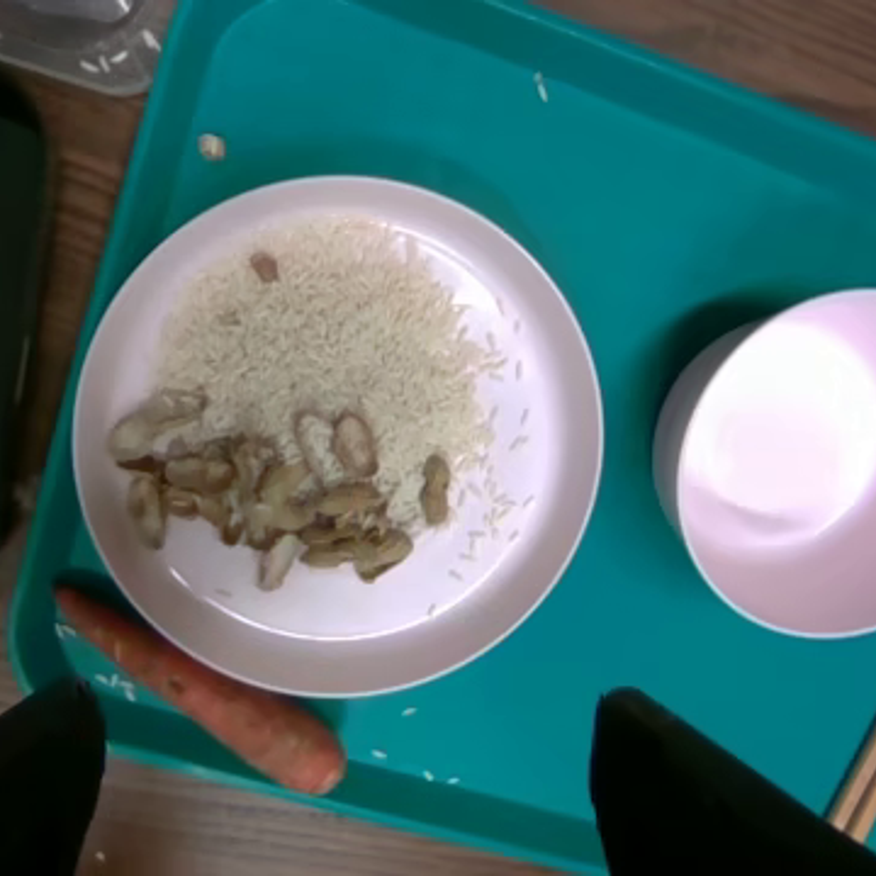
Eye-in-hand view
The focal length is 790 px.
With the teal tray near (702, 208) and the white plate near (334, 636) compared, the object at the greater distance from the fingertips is the teal tray.
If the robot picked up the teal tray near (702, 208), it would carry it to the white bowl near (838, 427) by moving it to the right in the frame.
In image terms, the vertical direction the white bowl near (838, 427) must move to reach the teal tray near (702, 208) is up.
